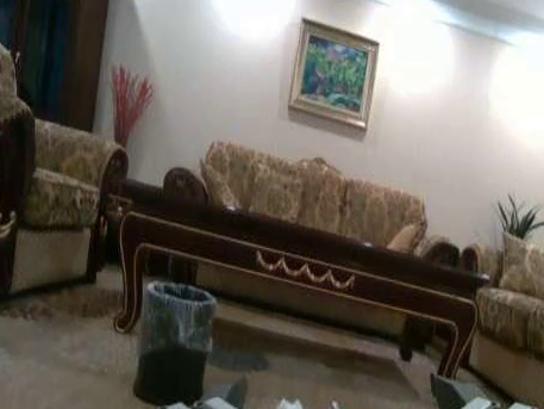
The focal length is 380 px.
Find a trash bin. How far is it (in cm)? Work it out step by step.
Pixel: (177, 317)
Edge pixels: (139, 340), (210, 349)
Size in pixels = sqrt((210 - 139)^2 + (349 - 340)^2) = 72 px
Actual size ≈ 21.8 cm
Distance = focal length * actual size / size in pixels = 380 * 21.8 / 72 = 115.1 cm
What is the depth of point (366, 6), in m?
3.722
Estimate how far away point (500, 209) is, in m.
3.813
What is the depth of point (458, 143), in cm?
380.0
